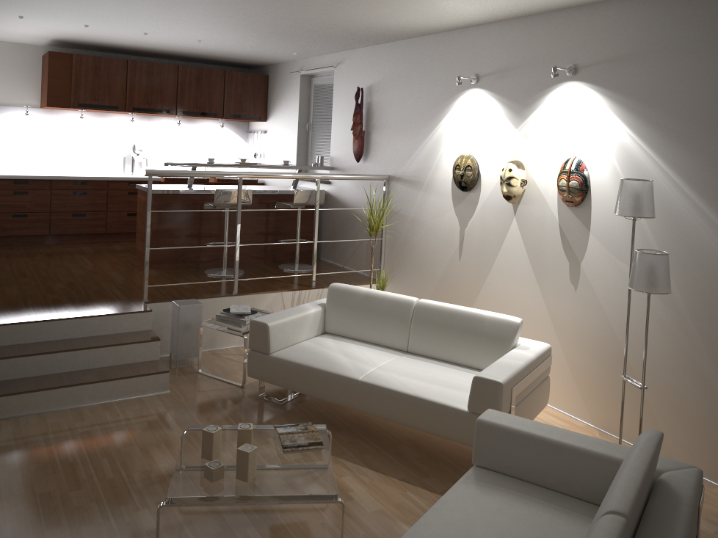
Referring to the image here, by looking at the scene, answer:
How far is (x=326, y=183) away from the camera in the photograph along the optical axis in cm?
719

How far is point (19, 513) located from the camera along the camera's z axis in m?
3.18

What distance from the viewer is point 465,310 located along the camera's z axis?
4.30 meters

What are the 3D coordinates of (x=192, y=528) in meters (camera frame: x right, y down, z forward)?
(-0.75, 1.16, 3.14)

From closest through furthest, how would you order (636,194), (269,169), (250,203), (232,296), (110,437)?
1. (636,194)
2. (110,437)
3. (232,296)
4. (250,203)
5. (269,169)

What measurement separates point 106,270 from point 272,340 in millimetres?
2708

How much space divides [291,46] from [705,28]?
426 cm

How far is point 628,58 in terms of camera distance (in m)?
3.92

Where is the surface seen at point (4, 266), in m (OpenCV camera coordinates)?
(-3.37, -0.03, 6.20)

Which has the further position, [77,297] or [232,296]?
[232,296]

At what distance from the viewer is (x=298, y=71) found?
751 centimetres

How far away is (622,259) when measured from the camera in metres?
4.12

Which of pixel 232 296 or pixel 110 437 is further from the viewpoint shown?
pixel 232 296

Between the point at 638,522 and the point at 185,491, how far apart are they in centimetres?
180

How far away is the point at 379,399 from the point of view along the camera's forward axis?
391cm

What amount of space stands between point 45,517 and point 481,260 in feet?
11.1

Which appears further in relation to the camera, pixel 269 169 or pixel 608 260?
pixel 269 169

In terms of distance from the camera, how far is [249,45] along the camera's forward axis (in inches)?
264

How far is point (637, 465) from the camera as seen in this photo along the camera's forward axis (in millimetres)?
2294

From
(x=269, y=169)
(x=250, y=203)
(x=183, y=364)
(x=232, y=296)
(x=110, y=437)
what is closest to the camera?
(x=110, y=437)

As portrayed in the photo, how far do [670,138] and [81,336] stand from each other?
13.6 ft

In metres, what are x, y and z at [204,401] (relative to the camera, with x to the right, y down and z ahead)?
(-1.04, 0.87, 4.53)

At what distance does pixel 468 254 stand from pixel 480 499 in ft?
9.32
